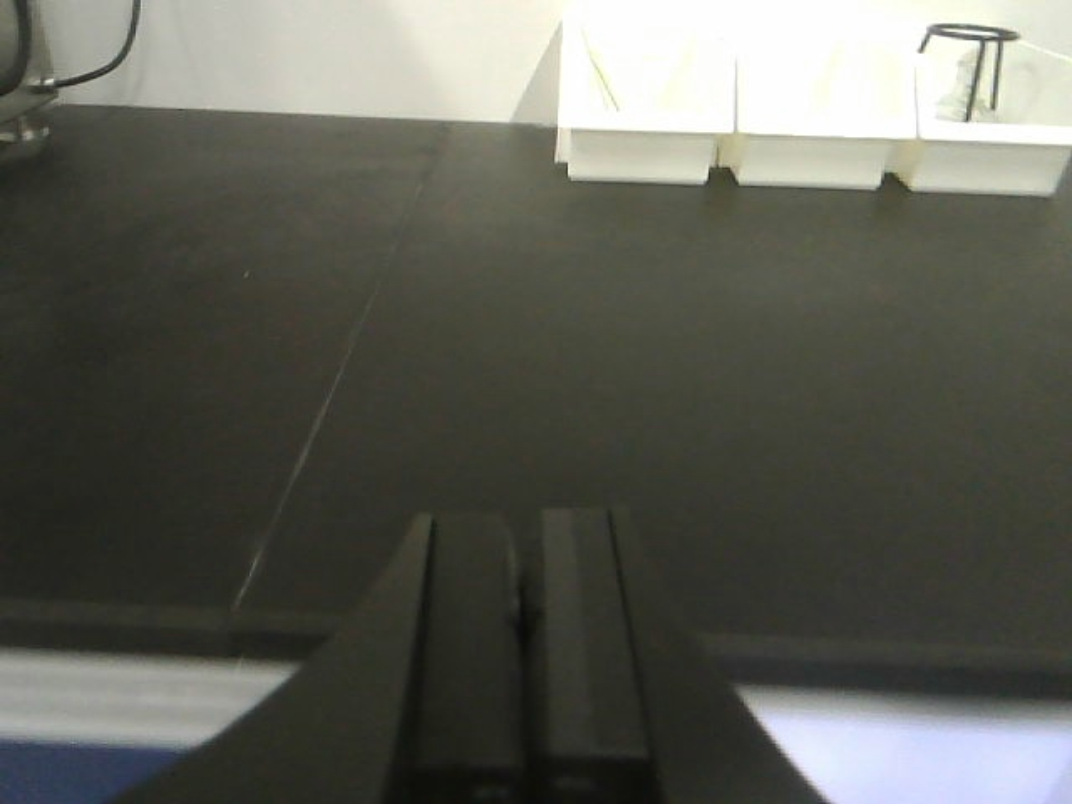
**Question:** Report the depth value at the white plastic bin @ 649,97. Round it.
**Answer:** 0.81 m

